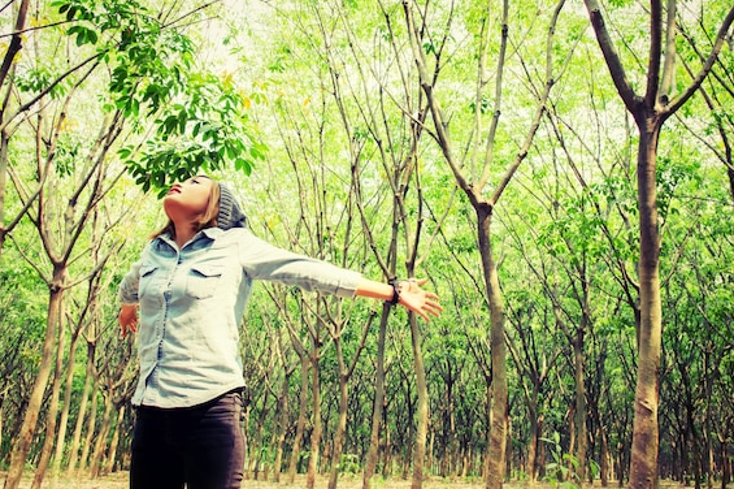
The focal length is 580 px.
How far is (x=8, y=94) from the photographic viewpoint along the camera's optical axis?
6.74 m

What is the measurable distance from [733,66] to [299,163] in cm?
940

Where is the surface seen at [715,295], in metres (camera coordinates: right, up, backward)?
(8.51, -1.25, -14.16)

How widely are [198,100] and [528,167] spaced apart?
13.0m

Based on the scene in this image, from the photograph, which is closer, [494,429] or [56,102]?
[494,429]

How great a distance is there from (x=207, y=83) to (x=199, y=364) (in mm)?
3110

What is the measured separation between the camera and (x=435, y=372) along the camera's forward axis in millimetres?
32057

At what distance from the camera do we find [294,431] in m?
34.5

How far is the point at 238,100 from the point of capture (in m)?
4.62

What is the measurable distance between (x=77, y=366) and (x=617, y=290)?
2223 cm

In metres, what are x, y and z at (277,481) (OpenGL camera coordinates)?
(-3.23, -8.54, -21.07)

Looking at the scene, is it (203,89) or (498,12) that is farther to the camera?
(498,12)

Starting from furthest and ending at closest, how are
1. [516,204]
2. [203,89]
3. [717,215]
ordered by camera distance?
[516,204]
[717,215]
[203,89]

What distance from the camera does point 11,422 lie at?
34.8 m

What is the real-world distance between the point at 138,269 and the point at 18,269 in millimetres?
12951

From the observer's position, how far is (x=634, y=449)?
508 centimetres

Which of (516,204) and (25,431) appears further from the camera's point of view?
(516,204)

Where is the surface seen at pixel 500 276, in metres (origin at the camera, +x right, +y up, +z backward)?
(4.70, -1.12, -20.45)

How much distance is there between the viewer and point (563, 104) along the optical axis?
13.4m

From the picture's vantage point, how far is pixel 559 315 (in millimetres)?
16857

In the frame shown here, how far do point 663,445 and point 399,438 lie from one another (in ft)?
64.5

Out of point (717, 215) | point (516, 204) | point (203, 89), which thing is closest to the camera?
point (203, 89)

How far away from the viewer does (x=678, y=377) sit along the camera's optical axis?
2547cm
